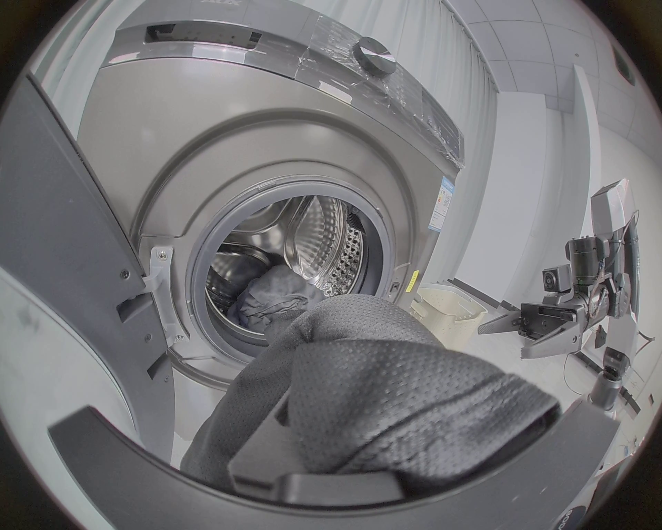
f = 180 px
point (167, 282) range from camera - 14.9 cm.
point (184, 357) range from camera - 19.6 cm.
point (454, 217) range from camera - 146.2 cm.
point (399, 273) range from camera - 35.2 cm.
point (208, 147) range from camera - 12.4 cm.
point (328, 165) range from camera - 19.2 cm.
